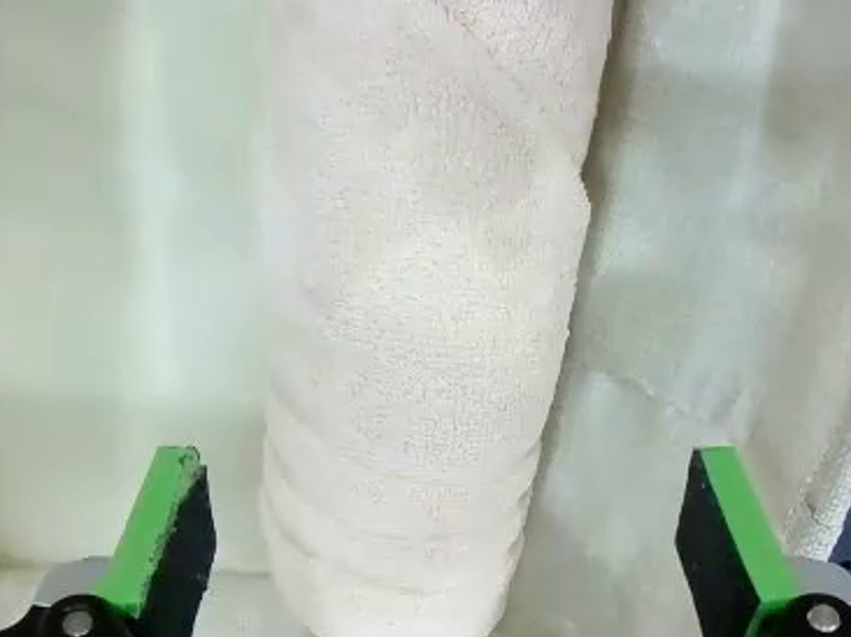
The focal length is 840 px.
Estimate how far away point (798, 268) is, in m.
0.172
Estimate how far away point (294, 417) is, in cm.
19.2
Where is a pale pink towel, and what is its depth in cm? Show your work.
Location: (424, 247)
Opposite edges: (266, 245), (576, 272)
Size in the image = √((576 − 266)² + (272 − 245)²) = 311 px
Real size ≈ 6.8 cm
Distance from the camera = focal length × real size ÷ size in the image = 840 × 6.8 ÷ 311 = 18.4 cm
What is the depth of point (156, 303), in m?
0.232
